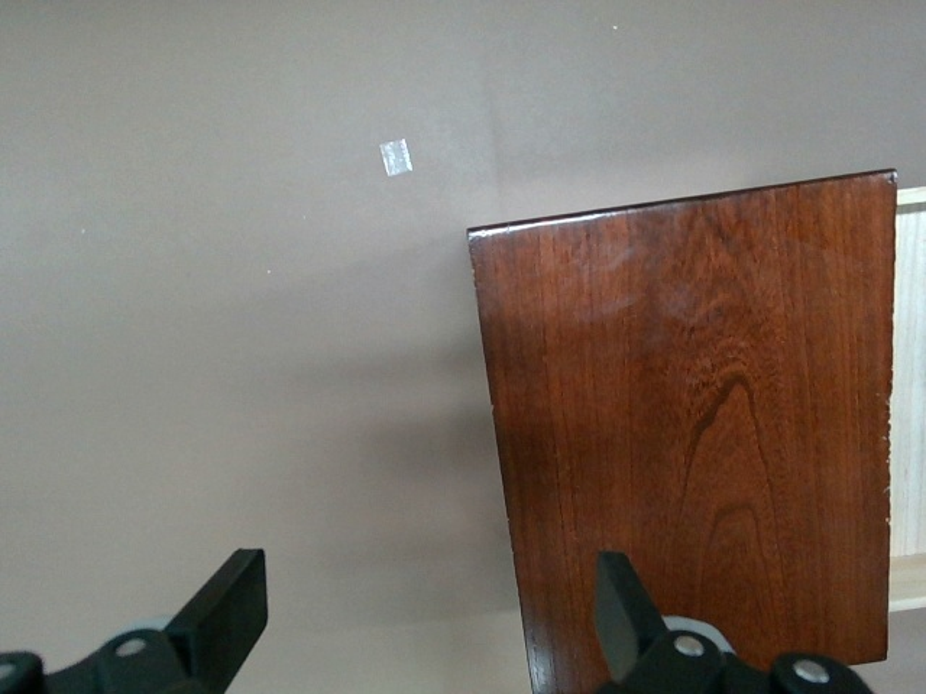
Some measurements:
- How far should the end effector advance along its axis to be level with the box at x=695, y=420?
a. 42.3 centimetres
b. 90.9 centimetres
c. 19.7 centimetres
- c. 19.7 centimetres
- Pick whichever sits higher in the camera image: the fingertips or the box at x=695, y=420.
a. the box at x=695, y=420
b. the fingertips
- a. the box at x=695, y=420
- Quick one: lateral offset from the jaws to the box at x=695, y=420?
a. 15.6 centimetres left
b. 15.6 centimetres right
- b. 15.6 centimetres right
